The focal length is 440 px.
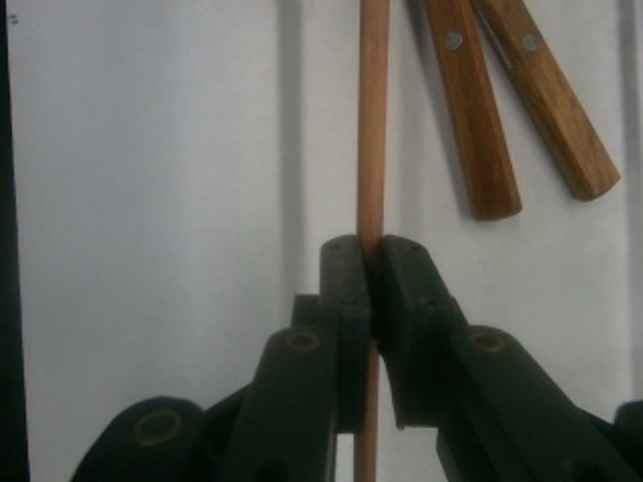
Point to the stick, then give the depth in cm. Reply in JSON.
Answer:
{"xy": [370, 121], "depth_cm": 8.9}

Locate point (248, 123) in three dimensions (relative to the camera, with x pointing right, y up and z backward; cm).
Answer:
(-2.5, 3.9, -14.7)

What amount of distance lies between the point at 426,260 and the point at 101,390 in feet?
0.378

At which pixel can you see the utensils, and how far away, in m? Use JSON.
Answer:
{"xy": [479, 121], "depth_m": 0.146}

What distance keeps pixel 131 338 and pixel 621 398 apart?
7.29 inches

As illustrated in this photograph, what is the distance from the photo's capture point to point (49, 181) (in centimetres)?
13.8

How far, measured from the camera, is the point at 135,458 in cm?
5.1

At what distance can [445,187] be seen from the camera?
0.518ft

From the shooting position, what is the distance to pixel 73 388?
14.0 cm

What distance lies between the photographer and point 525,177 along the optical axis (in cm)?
16.2

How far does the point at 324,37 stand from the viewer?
0.495 feet

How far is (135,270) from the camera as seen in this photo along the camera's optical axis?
14.2 centimetres

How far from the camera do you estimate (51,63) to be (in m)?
0.138

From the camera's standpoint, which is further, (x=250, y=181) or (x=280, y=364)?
(x=250, y=181)

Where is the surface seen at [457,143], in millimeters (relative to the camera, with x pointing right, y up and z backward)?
(49, 35, -158)

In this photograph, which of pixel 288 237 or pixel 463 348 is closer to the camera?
pixel 463 348

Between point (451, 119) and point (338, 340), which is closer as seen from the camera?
point (338, 340)

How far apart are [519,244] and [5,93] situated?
18.2 centimetres

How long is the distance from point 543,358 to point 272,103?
0.138 metres
